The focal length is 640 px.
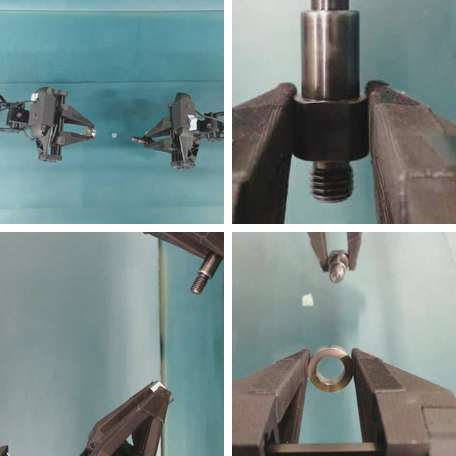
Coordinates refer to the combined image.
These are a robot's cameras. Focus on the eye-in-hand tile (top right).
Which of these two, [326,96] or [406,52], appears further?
[406,52]

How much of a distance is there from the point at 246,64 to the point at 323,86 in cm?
9.4

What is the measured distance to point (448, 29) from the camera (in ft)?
0.768

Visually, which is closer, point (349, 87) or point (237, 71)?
point (349, 87)

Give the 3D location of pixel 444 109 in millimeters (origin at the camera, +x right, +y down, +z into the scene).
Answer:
(36, -1, 228)

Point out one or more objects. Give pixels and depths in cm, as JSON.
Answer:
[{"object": "shaft", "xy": [331, 39], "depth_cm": 15.4}]

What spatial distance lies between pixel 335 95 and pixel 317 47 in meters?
0.012

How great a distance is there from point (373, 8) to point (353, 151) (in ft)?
0.318

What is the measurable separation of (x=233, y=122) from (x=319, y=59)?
1.69 inches

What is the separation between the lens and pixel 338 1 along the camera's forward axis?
0.155 metres

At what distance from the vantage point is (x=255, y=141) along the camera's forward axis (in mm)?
104

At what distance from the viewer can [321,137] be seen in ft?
0.507

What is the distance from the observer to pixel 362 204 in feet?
0.725

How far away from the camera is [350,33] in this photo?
0.507 feet

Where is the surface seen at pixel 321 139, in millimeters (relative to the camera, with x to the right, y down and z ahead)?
(-5, 7, 155)

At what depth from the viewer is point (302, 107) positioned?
154 mm

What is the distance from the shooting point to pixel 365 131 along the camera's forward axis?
0.156m
